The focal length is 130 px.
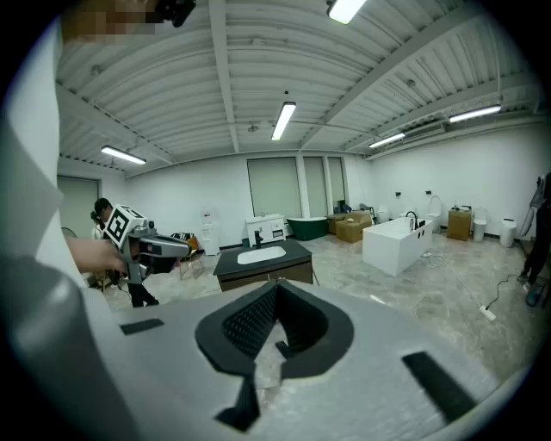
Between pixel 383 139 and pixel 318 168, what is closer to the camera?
pixel 383 139

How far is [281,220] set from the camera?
11.874 ft

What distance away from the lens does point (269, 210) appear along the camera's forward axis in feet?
13.601

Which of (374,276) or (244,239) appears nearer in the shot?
(374,276)

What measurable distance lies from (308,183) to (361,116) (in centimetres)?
253.8

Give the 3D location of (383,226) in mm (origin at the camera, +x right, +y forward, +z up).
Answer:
(1979, 1980, -188)

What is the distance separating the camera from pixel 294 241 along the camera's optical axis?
4.782 ft

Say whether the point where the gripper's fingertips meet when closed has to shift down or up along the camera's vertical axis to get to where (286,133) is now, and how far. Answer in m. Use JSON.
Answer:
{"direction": "up", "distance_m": 2.299}

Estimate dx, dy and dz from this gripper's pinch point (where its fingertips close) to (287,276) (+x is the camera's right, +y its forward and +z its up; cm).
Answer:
(11.5, 95.6, -45.9)

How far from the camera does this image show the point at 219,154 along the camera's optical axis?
3.431m

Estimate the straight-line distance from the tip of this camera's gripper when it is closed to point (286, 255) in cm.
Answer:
107.2

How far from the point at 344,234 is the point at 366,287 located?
1901 mm

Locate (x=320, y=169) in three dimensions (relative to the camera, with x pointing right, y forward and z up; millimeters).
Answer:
(1635, 4416, 1717)

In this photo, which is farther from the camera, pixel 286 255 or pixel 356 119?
pixel 356 119

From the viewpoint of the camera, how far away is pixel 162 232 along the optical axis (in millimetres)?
3353

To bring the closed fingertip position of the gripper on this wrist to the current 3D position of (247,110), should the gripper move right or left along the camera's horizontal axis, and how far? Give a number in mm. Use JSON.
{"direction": "left", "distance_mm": 515}

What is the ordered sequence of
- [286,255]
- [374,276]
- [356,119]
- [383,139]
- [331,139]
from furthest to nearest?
[331,139] > [383,139] > [356,119] > [374,276] > [286,255]

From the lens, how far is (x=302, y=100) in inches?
73.19

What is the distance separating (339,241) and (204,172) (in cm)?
435.0

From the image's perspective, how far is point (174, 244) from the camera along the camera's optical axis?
22.4 cm

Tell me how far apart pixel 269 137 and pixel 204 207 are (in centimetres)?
274.5

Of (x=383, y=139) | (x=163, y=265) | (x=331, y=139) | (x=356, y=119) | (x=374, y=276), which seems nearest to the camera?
(x=163, y=265)

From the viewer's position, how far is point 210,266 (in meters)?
2.719

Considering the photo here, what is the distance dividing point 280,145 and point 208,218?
3.008 meters

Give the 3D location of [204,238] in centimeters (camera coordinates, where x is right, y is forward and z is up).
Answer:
(-195.7, 331.1, -59.2)

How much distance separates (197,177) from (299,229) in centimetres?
341.2

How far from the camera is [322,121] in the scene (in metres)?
2.477
